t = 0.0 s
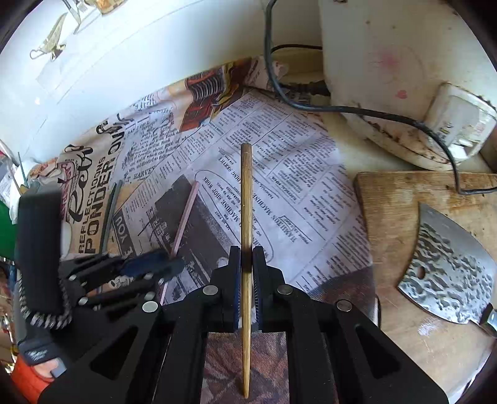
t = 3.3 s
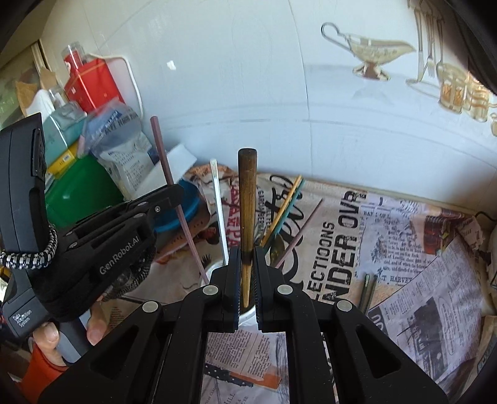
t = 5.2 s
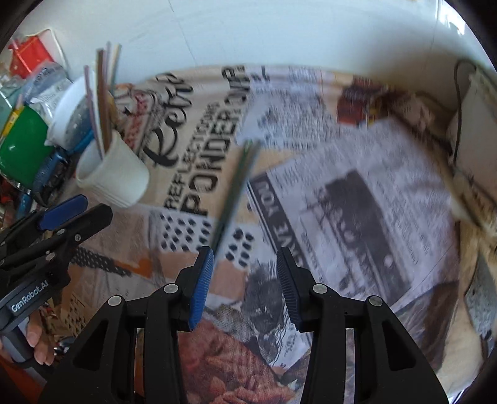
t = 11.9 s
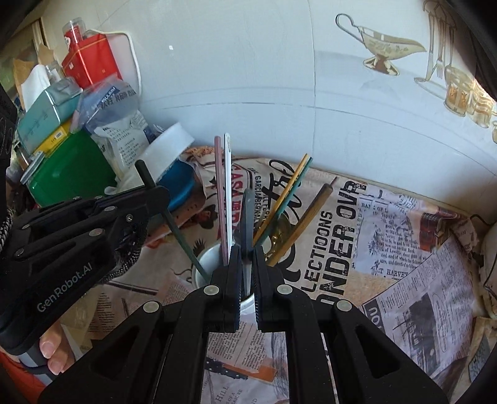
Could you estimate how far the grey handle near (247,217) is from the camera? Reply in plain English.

Close to 12.7 cm.

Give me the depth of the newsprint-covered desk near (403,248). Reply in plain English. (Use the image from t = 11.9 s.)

Close to 25.0 cm.

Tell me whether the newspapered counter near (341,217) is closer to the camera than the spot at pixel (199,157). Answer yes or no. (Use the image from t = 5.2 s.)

yes

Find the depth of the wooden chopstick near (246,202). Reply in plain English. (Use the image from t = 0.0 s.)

Estimated at 12.2 cm.

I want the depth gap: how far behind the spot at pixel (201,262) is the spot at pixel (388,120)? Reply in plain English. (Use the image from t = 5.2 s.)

13.3 cm behind.

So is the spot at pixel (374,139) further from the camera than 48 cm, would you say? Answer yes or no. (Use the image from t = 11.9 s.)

no

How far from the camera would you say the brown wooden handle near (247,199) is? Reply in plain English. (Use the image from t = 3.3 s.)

Around 11.8 cm.

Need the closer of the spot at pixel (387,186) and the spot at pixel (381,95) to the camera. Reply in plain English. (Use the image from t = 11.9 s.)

The spot at pixel (381,95).

